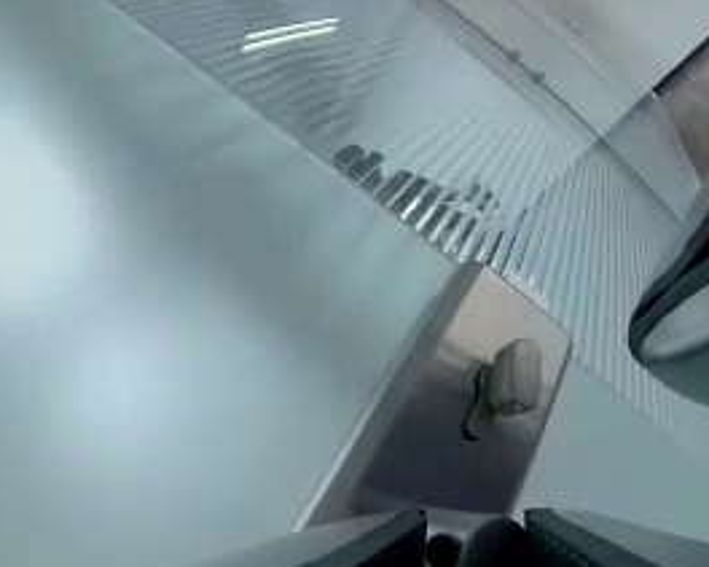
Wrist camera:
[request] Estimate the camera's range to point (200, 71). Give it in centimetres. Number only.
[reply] 43.2
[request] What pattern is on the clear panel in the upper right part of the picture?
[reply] Thin parallel stripes
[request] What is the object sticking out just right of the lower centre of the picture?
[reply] It is a small, pale, rounded knob or latch in a slot.
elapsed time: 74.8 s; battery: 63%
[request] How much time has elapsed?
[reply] 74.8 s
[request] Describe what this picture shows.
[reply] A tilted close-up shows a metal plate with a small latch knob beside a frosted pale surface and a clear striped panel, with dark gripper parts along the bottom edge.
